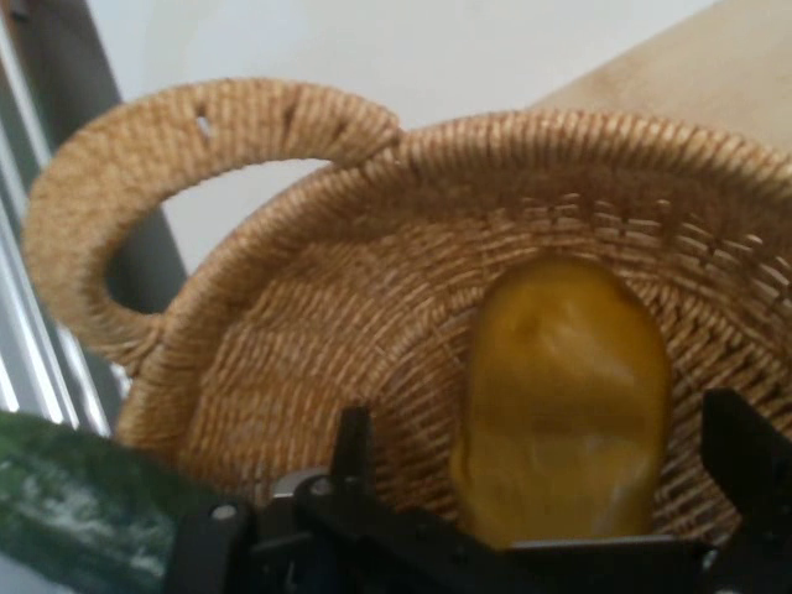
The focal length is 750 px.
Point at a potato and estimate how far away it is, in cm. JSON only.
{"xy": [562, 397], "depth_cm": 19.6}
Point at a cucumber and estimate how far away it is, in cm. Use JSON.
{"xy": [74, 512], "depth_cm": 18.9}
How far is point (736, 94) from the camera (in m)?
0.219
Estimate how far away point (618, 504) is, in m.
0.191
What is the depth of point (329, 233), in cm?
21.5
